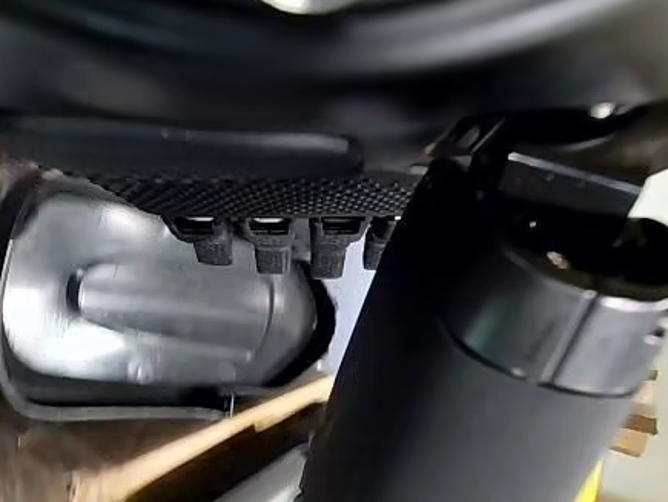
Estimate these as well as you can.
How far is point (181, 422) to point (320, 135) (mm)?

320

Of point (320, 135) and point (149, 181), which lies nearer to the camera?

point (320, 135)

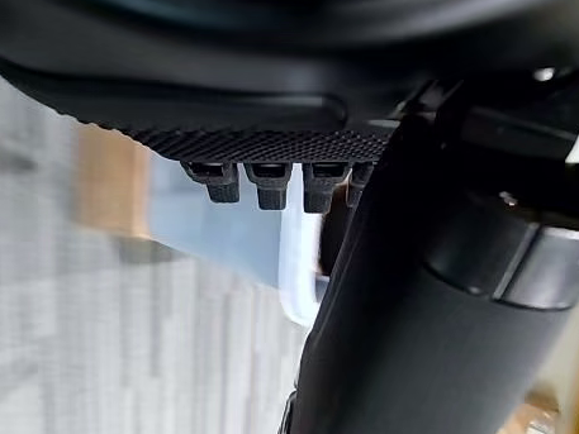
How far is point (504, 406) to point (145, 142) (mm)?

94

Of point (327, 144) and point (465, 429), which lies nearer to the camera?

point (465, 429)

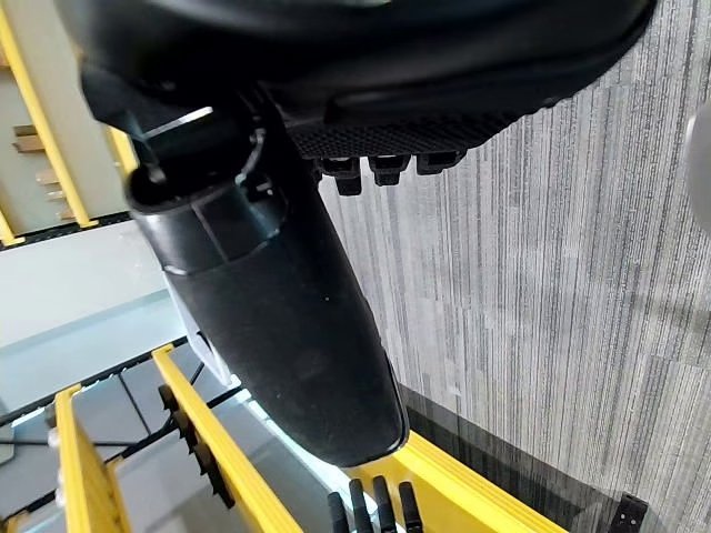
How far is point (291, 388) to point (264, 331) (mm)?

16

Of point (264, 331) and point (649, 356), which lies nearer to the camera?

point (264, 331)

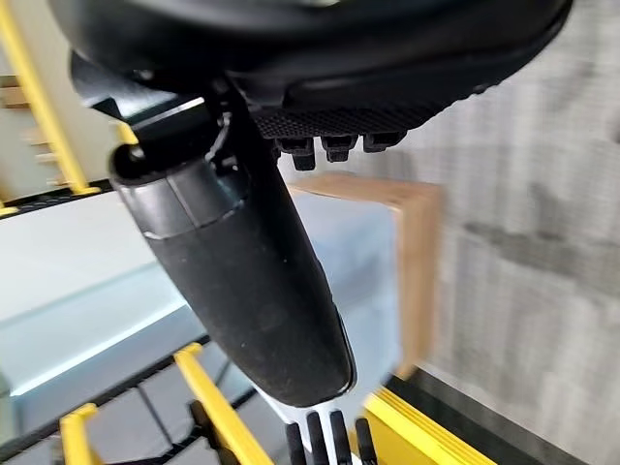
How far is point (587, 71) to point (388, 256) (mm)?

433

Of point (587, 71) and point (185, 228), which lies nearer to the camera?

point (185, 228)

